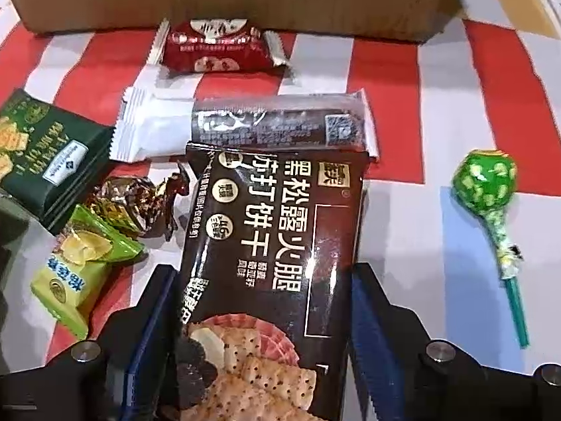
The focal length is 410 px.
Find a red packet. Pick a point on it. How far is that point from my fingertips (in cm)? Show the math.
Where the fingertips would meet: at (265, 275), depth ≈ 12.9 cm
Red packet: at (220, 48), depth ≈ 17.6 cm
Ahead = object depth − fingertip depth = 17.6 − 12.9 = 4.7 cm
Right of the fingertips ≈ -2.0 cm
Down from the fingertips ≈ -8.7 cm
Total distance = √(ahead² + right² + down²) = √(4.7² + (-2.0)² + (-8.7)²) = 10.1 cm
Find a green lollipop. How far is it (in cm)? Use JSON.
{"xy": [489, 191], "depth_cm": 13.0}
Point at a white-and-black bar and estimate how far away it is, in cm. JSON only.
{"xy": [243, 124], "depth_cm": 15.3}
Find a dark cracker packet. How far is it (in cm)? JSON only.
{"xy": [256, 303], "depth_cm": 10.5}
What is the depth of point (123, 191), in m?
0.133
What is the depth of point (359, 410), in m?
0.110
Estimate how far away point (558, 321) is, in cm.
11.8
